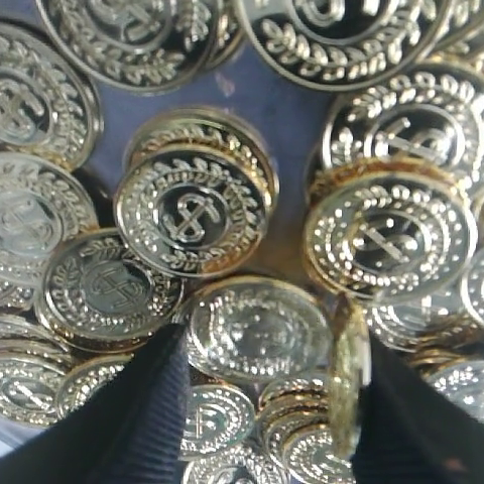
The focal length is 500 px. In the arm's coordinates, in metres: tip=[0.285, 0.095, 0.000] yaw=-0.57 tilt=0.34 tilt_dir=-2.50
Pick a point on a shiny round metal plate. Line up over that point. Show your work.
Shiny round metal plate: pixel (10, 91)
Going straight down, the gripper lands at: (267, 347)
Offset right in the image: about -0.054 m
Offset up in the image: about 0.059 m
Image right, in the arm's axes = (cos(yaw), sin(yaw)) = (cos(-0.57), sin(-0.57)) = (0.842, -0.540)
Image up, in the arm's axes = (-sin(yaw), cos(yaw)) = (0.540, 0.842)
Move = offset right * image right + offset up * image up = -0.054 * (0.842, -0.540) + 0.059 * (0.540, 0.842) = (-0.014, 0.079) m
New position = tip + move = (0.285, 0.095) + (-0.014, 0.079) = (0.271, 0.174) m
Length of the move = sqrt((-0.014)^2 + 0.079^2) = 0.080 m
Lined up before the move (within 0.02 m)? 0.080 >= 0.02, so no
